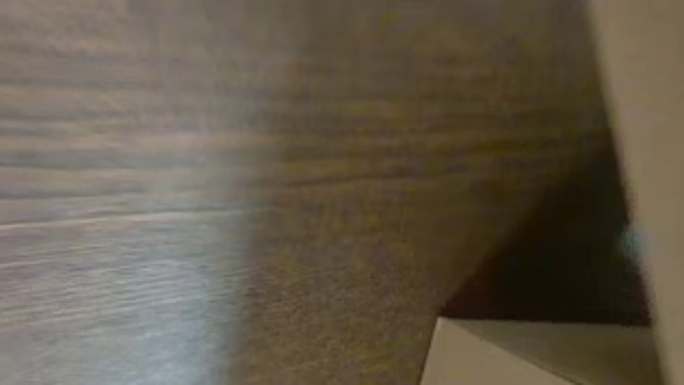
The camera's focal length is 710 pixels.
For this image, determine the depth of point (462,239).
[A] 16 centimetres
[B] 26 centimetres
[B] 26 centimetres
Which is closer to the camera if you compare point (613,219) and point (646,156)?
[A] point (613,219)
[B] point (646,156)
[B] point (646,156)
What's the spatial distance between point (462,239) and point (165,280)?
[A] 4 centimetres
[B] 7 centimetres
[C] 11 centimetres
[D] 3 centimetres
[C] 11 centimetres
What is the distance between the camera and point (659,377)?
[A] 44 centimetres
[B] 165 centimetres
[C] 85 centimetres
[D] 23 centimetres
[D] 23 centimetres
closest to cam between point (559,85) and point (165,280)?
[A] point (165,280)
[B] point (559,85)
[A] point (165,280)
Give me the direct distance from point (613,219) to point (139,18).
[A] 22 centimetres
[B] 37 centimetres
[A] 22 centimetres
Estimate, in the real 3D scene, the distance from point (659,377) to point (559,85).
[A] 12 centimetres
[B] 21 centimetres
[A] 12 centimetres
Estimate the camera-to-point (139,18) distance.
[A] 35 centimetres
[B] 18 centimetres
[B] 18 centimetres
